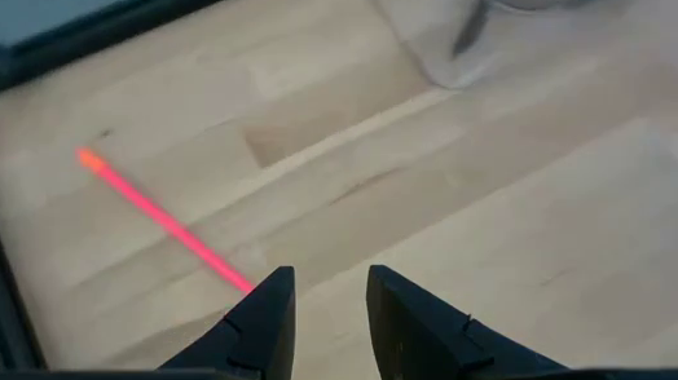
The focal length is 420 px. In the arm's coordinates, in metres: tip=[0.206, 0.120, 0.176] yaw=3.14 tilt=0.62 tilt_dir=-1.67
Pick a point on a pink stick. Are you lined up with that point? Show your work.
Pink stick: pixel (164, 220)
Spot straight below the gripper: (288, 316)
Offset right in the image ≈ -0.088 m
Offset up in the image ≈ 0.067 m
Image right, in the arm's axes = (cos(yaw), sin(yaw)) = (cos(3.14), sin(3.14)) = (-1.000, 0.002)
Image up, in the arm's axes = (-sin(yaw), cos(yaw)) = (-0.002, -1.000)
Move = offset right × image right + offset up × image up = -0.088 × (-1.000, 0.002) + 0.067 × (-0.002, -1.000) = (0.088, -0.067) m
Goal = tip + move = (0.206, 0.120) + (0.088, -0.067) = (0.294, 0.053) m
Distance to move = √(0.088² + (-0.067)²) = 0.111 m
Lined up (within 0.02 m)? 0.111 ≥ 0.02, so no
